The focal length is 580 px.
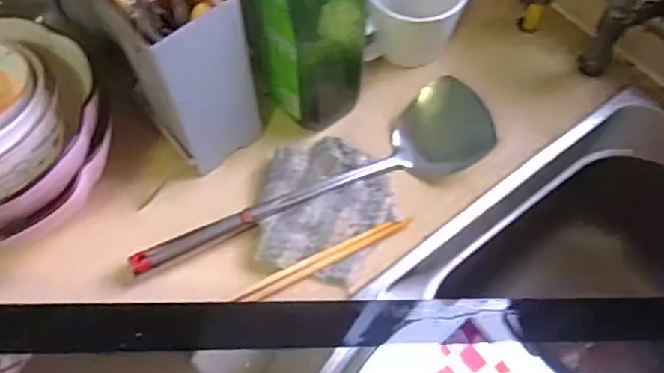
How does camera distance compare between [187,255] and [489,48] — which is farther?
[489,48]

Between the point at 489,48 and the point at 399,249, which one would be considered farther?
the point at 489,48

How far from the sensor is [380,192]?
1.854 ft

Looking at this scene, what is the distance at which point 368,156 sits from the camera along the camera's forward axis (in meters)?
0.576

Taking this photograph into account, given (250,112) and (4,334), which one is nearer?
(250,112)

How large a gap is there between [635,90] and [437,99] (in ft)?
0.724

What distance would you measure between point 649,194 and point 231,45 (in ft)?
1.552

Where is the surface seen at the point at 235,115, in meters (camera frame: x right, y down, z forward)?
(-0.091, -0.067, 0.550)

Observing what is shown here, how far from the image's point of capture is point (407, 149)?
1.911ft

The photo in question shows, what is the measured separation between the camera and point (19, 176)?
48.7cm

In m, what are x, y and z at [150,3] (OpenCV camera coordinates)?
(-0.124, -0.126, 0.398)

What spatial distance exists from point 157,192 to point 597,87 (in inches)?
18.66

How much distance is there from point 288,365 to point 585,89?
156.1 cm

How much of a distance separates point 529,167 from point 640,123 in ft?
0.407

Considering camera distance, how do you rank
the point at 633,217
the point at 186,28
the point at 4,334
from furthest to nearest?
the point at 4,334 → the point at 633,217 → the point at 186,28

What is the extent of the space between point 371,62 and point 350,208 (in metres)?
0.179

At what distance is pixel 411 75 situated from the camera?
646 mm

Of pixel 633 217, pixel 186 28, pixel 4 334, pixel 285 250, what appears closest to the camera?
pixel 186 28

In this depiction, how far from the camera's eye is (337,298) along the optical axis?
0.524 metres

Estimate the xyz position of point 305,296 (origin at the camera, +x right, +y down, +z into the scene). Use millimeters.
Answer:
(-24, 99, 525)

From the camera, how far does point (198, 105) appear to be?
1.635 ft

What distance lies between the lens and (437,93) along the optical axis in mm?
573

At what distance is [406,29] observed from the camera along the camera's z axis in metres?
0.594
